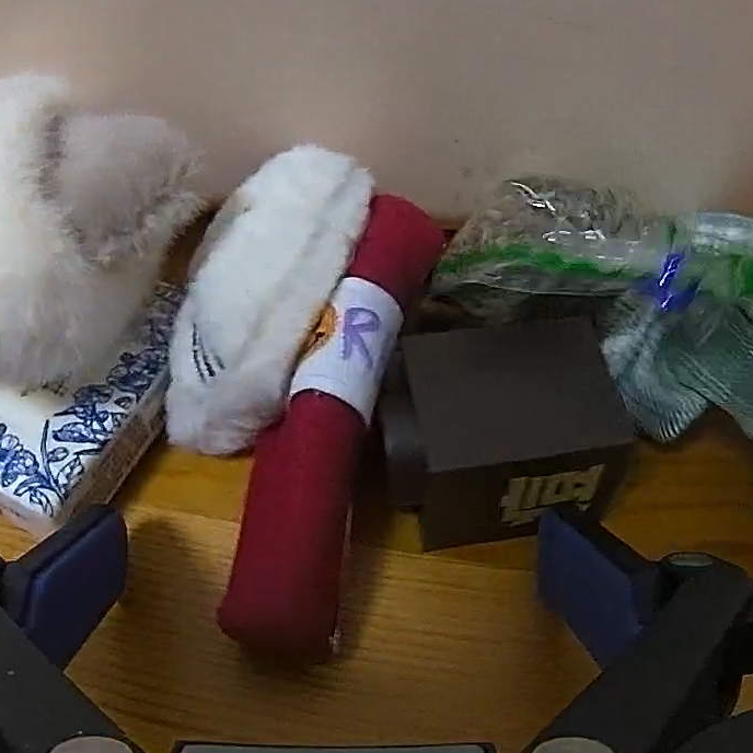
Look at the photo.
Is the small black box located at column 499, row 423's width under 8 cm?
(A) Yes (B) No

A

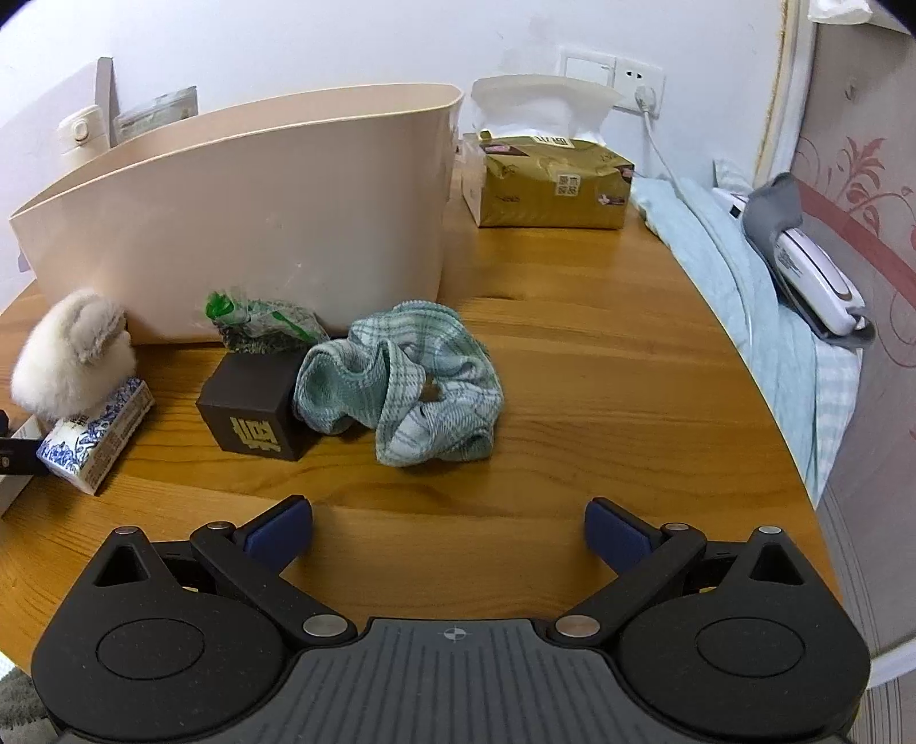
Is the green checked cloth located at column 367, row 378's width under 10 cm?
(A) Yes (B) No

A

